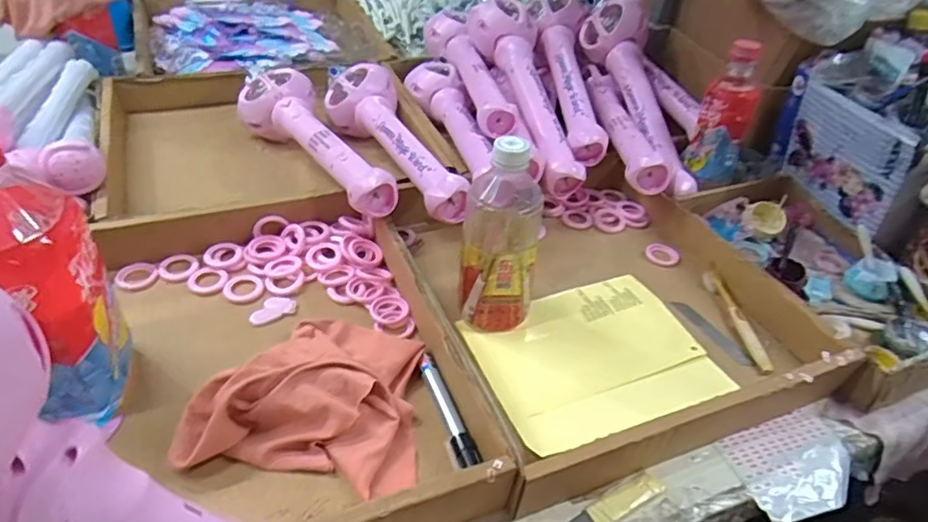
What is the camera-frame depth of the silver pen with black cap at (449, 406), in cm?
47.5
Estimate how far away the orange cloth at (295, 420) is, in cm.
47.3
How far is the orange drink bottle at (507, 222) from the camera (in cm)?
52.3
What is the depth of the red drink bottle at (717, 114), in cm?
69.8
